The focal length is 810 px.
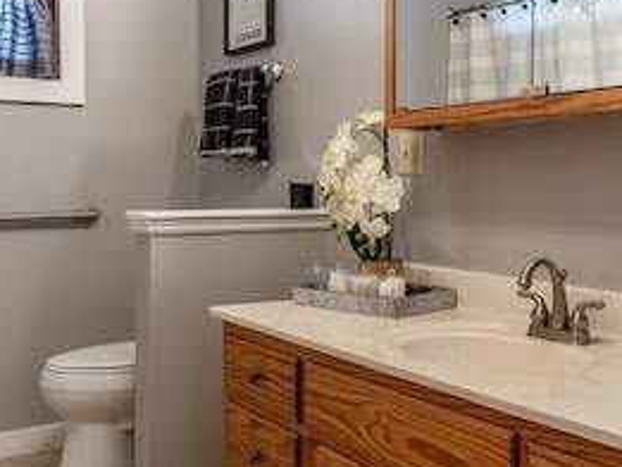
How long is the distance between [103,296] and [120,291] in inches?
2.7

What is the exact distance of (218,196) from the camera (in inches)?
131

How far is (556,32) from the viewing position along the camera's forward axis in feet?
5.51

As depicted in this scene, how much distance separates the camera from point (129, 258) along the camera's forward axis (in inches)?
133

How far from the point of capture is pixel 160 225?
2266 millimetres

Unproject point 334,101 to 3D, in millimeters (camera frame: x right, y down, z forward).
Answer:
(81, -420, 2568)

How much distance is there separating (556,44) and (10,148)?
2203 millimetres

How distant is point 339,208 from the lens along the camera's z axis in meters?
2.09

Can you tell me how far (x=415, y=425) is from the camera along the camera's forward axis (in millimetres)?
1391

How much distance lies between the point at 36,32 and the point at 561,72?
2.21 m

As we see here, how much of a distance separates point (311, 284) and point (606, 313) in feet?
2.66

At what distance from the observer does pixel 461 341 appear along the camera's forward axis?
175 cm

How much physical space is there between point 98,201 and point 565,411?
8.33ft

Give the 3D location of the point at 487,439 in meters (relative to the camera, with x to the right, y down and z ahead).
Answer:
(0.27, 0.32, 1.24)

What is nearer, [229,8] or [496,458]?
[496,458]

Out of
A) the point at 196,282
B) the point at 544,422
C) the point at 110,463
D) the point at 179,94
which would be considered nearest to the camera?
the point at 544,422

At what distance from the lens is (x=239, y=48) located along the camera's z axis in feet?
10.2

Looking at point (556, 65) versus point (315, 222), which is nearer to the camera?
point (556, 65)

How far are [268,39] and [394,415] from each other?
1808 mm

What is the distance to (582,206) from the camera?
1.72m

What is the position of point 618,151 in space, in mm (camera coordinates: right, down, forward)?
(642, -171, 1639)

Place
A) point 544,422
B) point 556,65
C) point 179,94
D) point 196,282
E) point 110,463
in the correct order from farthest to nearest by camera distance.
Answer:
point 179,94 → point 110,463 → point 196,282 → point 556,65 → point 544,422

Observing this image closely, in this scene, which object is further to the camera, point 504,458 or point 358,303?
point 358,303
